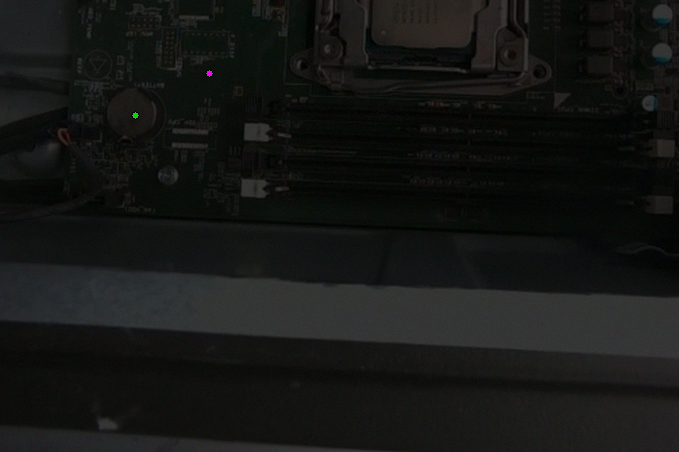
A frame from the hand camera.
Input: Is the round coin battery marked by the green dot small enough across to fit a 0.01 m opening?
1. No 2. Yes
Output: 1
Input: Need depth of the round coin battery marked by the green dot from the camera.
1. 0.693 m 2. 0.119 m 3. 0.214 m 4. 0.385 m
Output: 3
